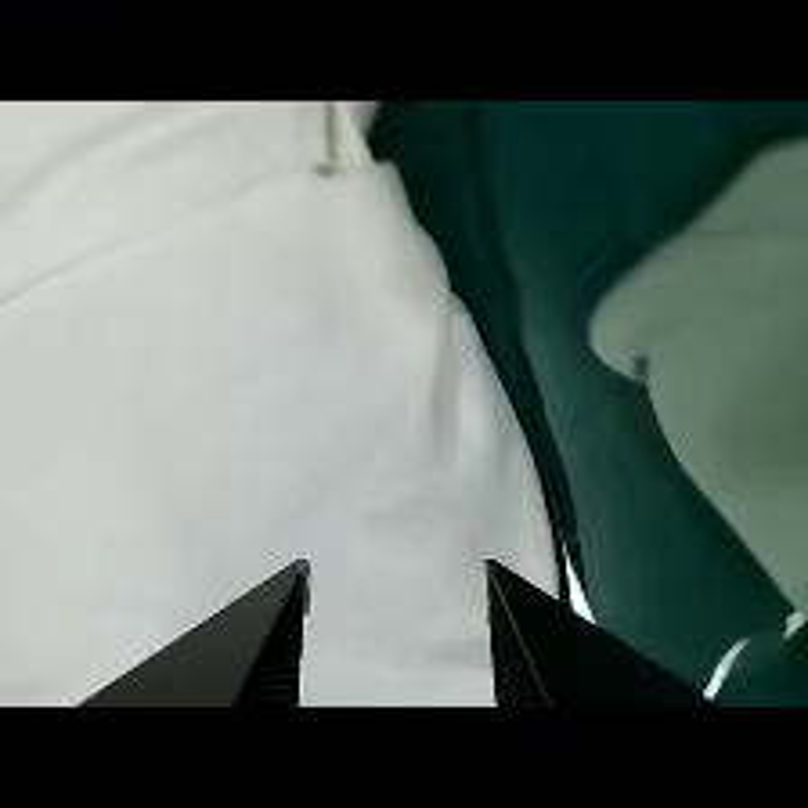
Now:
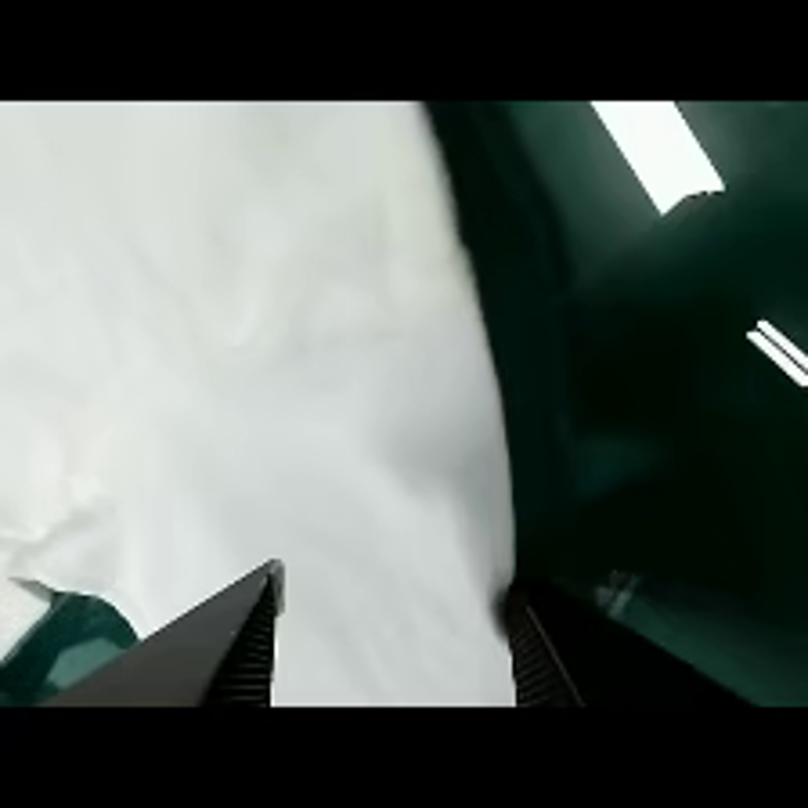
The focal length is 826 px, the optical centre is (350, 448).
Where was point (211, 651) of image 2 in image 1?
on the gripper
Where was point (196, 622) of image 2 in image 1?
on the gripper
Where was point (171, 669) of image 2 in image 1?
on the gripper
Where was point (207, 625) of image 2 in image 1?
on the gripper
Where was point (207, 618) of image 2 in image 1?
on the gripper
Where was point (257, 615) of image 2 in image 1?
on the gripper
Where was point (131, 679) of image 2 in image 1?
on the gripper
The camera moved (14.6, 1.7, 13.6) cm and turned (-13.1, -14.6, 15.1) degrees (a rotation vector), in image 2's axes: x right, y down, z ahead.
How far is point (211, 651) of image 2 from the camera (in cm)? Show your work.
In image 1: it moves with the camera, so can't triangulate
Estimated depth ≈ 14.8 cm
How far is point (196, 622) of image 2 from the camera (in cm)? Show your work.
In image 1: it moves with the camera, so can't triangulate
Estimated depth ≈ 15.9 cm
